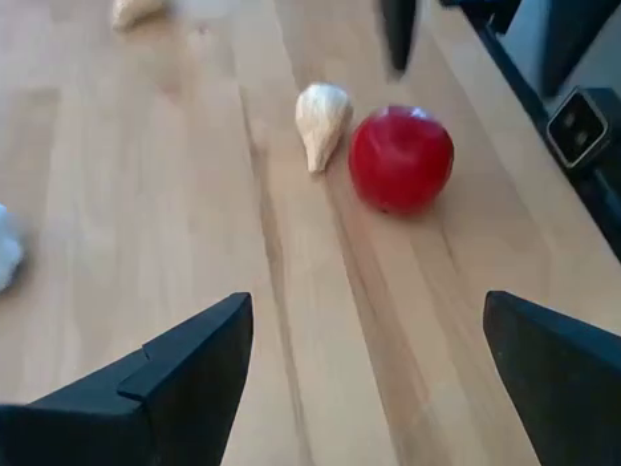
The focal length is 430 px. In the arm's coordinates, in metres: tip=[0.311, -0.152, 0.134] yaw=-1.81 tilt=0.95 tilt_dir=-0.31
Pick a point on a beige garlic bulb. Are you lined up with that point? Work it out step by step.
Beige garlic bulb: pixel (321, 122)
Spot straight below the gripper: (323, 429)
Gap right in the image ~ -0.005 m
Gap up in the image ~ 0.194 m
Image right, in the arm's axes = (cos(yaw), sin(yaw)) = (cos(-1.81), sin(-1.81)) = (-0.237, -0.972)
Image up, in the arm's axes = (-sin(yaw), cos(yaw)) = (0.972, -0.237)
Move = gap right * image right + gap up * image up = -0.005 * (-0.237, -0.972) + 0.194 * (0.972, -0.237) = (0.190, -0.041) m
Goal = tip + move = (0.311, -0.152) + (0.190, -0.041) = (0.501, -0.193) m
Distance to move = sqrt(0.190**2 + (-0.041)**2) = 0.194 m
Lined up (within 0.02 m)? 0.194 >= 0.02, so no
